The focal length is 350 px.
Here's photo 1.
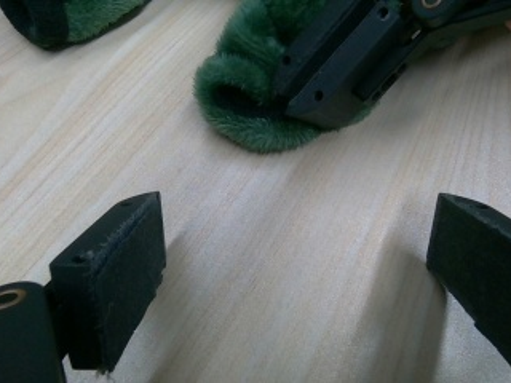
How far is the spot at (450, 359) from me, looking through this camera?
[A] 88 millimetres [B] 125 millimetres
A
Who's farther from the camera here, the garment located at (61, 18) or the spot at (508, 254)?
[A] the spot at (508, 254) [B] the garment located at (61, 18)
B
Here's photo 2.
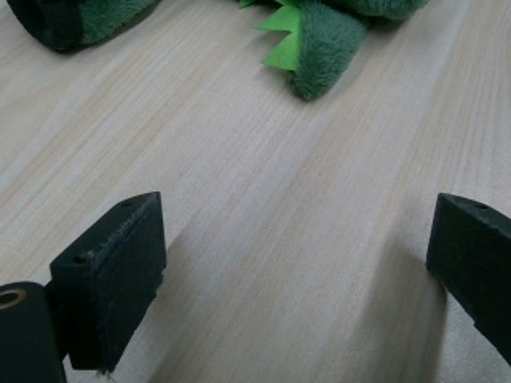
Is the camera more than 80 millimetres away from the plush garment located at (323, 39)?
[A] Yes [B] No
A
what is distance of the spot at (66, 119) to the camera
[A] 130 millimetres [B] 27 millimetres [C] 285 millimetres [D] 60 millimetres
A
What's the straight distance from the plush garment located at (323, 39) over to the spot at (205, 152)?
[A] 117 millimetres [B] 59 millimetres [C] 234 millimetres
B
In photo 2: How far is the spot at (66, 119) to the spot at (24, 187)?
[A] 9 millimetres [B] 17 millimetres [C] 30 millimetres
C
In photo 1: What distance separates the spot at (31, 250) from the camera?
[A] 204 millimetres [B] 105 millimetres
B
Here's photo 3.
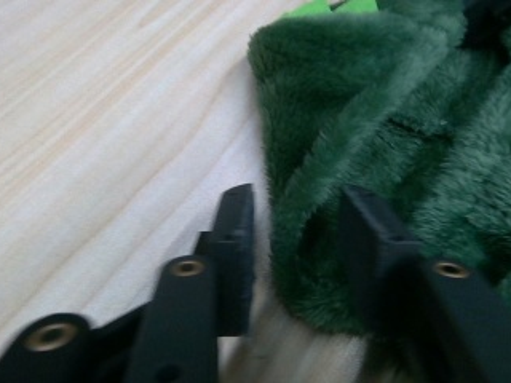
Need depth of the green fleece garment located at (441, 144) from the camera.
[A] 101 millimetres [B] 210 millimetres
A
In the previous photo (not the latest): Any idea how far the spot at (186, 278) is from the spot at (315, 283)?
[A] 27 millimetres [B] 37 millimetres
B
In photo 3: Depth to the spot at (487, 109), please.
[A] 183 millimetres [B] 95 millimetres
B
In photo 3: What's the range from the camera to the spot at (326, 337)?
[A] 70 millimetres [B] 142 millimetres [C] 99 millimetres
C
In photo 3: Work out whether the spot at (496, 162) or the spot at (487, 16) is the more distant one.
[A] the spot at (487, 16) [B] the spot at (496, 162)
A
